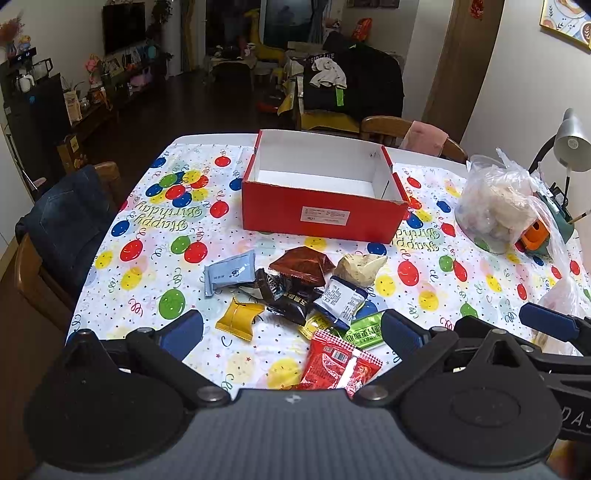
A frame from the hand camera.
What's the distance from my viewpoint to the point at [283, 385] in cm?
around 32.7 cm
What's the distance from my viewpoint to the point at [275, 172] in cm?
around 63.7 cm
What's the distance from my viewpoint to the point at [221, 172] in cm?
around 62.4 cm
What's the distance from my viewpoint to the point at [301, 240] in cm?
around 49.9 cm
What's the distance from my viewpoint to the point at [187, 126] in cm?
around 235.1 cm
